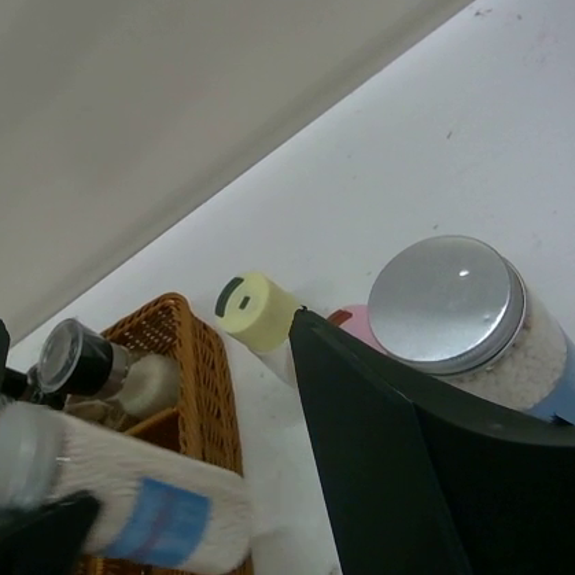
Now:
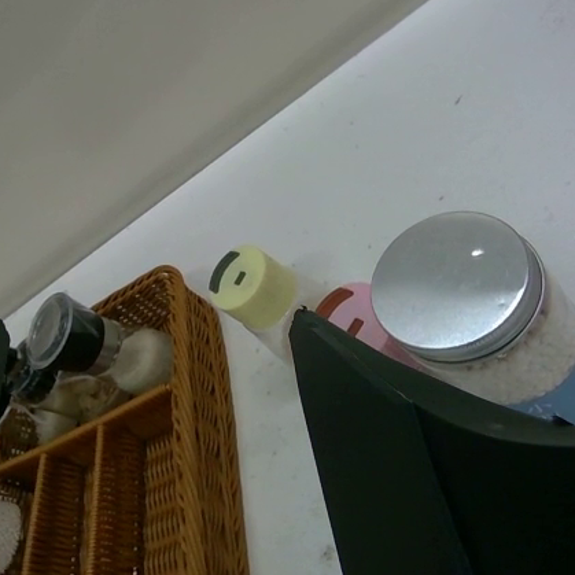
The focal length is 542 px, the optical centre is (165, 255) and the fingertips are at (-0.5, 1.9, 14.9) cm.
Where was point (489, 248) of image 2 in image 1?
[474, 268]
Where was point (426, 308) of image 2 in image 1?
[418, 324]
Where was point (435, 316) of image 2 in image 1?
[427, 331]
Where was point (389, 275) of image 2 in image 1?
[384, 295]
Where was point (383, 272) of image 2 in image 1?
[378, 293]
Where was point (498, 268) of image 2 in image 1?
[483, 286]
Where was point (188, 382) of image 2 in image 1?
[195, 405]
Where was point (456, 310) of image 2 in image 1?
[445, 326]
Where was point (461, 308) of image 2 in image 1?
[450, 323]
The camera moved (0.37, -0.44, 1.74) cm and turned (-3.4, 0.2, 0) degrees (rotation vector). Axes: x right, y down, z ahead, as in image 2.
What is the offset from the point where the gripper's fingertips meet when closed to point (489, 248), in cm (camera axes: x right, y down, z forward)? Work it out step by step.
In image 1: (474, 268)
Lens distortion: small
With the camera's turn undone = (474, 268) rotated by (3.4, -0.2, 0) degrees = (472, 236)
Disparity in x = 472 - 489 = -17 px
Pixels from centre = 472 - 165 = 307 px
Depth = (focal length · move right - pixels from centre · move ahead) / disparity = (542 · 0.37 - 307 · 1.74) / (-17) = (200.54 - 534.18) / (-17) = -333.64 / (-17) = 19.6 cm
Right of the camera ≈ 11.9 cm
Down from the camera ≈ -0.3 cm
Offset = (right, down, depth) - fingertips = (11.9, -0.3, 19.6) - (-0.5, 1.9, 14.9) = (12.4, -2.2, 4.7) cm
Would closing now pinch that exact spot? no
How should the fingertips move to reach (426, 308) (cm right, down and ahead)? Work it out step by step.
In image 1: (418, 324)
Lens distortion: small, but the shift is too small to rely on once the turn is undone
Estimated depth ≈ 19.6 cm
Right of the camera = (x - centre x) · depth / focal length = (426 - 165) · 19.6 / 542 = 9.4 cm
Down from the camera = (y - centre y) · depth / focal length = (308 - 255) · 19.6 / 542 = 1.9 cm
Offset = (right, down, depth) - fingertips = (9.4, 1.9, 19.6) - (-0.5, 1.9, 14.9) = (9.9, 0.0, 4.7) cm
Would closing now pinch that exact spot? no
